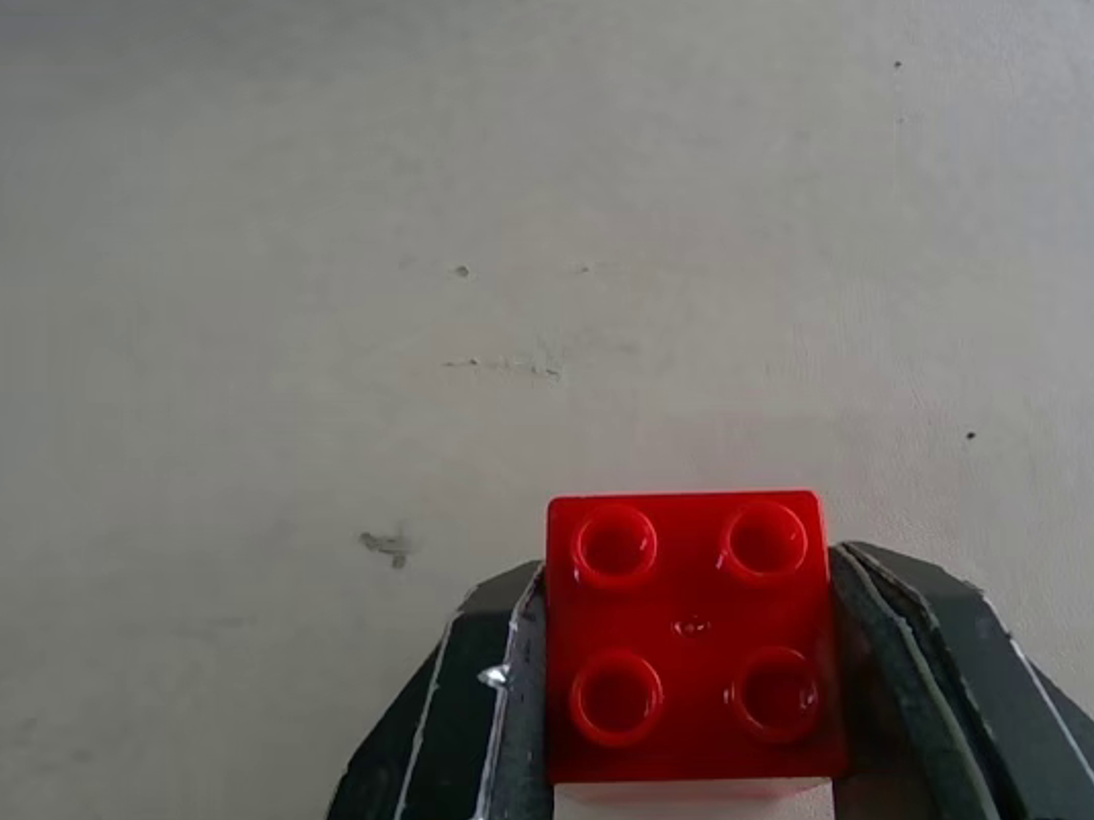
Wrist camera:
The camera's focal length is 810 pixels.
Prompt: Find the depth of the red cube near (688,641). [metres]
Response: 0.084 metres

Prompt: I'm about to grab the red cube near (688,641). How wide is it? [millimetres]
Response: 30 millimetres

